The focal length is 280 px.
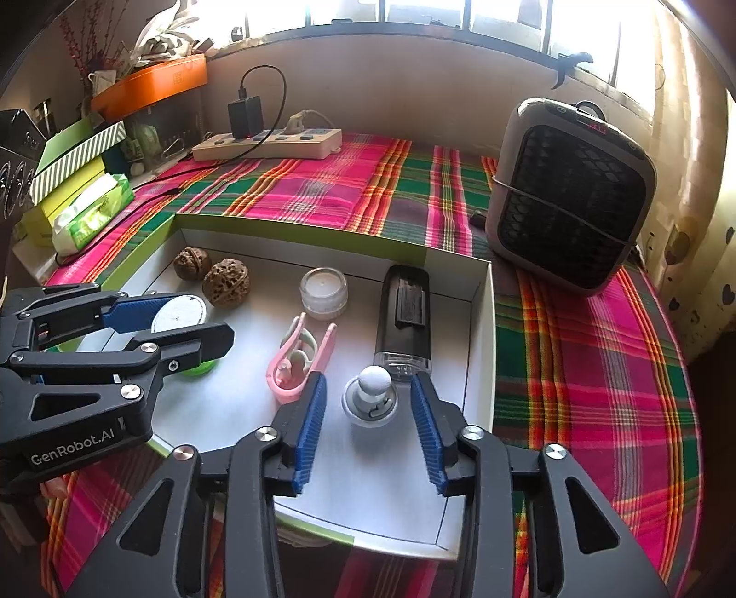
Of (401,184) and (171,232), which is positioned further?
(401,184)

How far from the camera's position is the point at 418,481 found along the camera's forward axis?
0.351 feet

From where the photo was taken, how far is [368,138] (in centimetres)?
40.1

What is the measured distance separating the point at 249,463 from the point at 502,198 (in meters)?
0.205

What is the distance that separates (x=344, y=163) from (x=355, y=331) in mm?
260

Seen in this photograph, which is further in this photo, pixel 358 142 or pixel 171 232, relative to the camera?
pixel 358 142

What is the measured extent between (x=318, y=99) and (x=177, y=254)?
15.70 inches

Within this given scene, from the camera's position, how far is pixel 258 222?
0.172m

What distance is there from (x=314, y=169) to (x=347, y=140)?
13.4 centimetres

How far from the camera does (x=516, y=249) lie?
184mm

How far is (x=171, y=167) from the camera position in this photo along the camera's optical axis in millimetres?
379

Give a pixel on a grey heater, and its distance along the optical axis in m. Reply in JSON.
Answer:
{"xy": [571, 198], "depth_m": 0.137}

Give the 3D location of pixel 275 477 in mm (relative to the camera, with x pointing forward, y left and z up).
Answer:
(64, 24, -46)

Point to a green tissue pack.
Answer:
(92, 212)

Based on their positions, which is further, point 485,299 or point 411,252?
point 411,252

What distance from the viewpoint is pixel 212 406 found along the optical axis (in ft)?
0.411

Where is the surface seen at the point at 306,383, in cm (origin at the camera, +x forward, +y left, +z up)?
(10.9, 2.4, -3.0)

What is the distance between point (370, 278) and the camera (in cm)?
18.1

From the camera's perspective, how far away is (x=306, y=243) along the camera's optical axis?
0.571 feet
